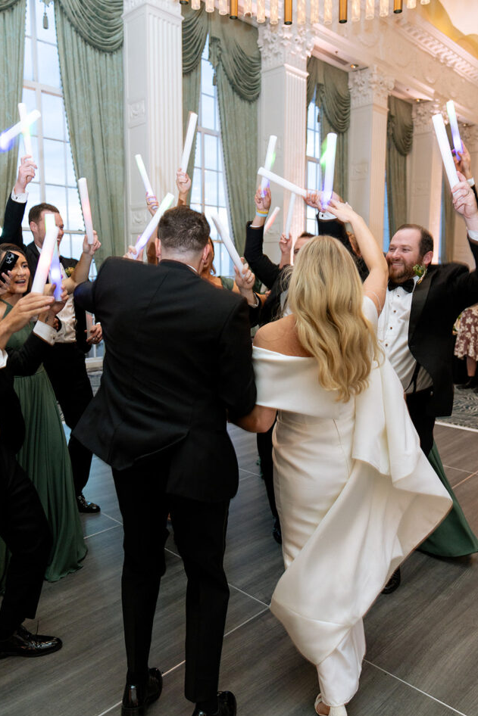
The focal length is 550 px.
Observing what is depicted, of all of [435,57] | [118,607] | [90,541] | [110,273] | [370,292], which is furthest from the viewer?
[435,57]

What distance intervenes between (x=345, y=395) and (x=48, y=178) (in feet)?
20.7

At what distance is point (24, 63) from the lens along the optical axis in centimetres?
634

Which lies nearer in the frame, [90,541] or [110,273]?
[110,273]

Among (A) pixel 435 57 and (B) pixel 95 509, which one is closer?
(B) pixel 95 509

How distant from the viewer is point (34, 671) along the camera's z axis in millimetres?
1896

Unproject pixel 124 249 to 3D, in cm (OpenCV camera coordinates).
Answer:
(-146, -138, 710)

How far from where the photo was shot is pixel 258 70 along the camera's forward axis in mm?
8509

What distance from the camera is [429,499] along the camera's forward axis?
69.7 inches

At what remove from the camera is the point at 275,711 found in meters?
1.73

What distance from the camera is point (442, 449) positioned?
4.47 m

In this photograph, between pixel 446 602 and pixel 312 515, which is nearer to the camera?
pixel 312 515

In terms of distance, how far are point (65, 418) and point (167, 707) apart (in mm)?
1722

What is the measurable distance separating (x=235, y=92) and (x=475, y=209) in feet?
24.0

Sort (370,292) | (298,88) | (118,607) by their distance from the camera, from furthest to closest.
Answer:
1. (298,88)
2. (118,607)
3. (370,292)

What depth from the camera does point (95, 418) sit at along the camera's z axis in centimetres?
159

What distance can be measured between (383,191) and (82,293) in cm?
1006

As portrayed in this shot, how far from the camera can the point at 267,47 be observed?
8.38m

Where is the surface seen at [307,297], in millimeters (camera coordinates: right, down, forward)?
(188, -164, 1510)

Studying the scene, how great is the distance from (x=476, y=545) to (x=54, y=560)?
2.00 meters

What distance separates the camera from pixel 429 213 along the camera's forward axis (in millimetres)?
12400

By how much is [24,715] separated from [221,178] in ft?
26.5

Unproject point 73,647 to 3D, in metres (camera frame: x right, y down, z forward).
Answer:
(-0.61, 1.06, 2.03)
